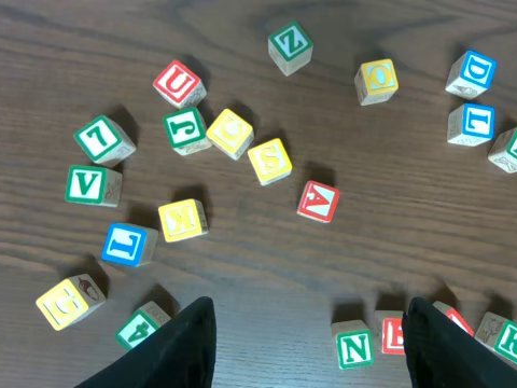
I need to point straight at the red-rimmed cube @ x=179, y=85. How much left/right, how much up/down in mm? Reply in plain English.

The in-plane displacement between the gripper axis and the red-rimmed cube @ x=179, y=85 amounts to 109 millimetres to the left and 24 millimetres up.

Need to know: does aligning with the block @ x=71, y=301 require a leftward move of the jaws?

yes

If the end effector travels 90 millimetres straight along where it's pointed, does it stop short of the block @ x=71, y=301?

yes

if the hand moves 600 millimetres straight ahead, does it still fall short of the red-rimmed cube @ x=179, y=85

no

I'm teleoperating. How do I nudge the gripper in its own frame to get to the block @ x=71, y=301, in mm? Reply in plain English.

The hand-frame displacement from the fingertips to the block @ x=71, y=301 is 185 millimetres to the left, 124 millimetres down and 137 millimetres forward.

